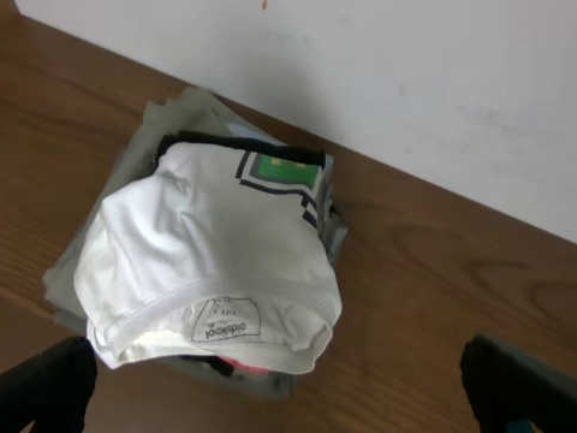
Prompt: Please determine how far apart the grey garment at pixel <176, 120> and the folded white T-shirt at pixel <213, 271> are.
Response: 21.2 centimetres

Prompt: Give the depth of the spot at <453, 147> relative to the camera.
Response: 50.4 centimetres

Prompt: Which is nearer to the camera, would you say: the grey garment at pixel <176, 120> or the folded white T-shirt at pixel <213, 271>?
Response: the folded white T-shirt

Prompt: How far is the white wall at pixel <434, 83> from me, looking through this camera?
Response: 43.3 centimetres

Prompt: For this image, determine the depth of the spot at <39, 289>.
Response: 41.4 centimetres

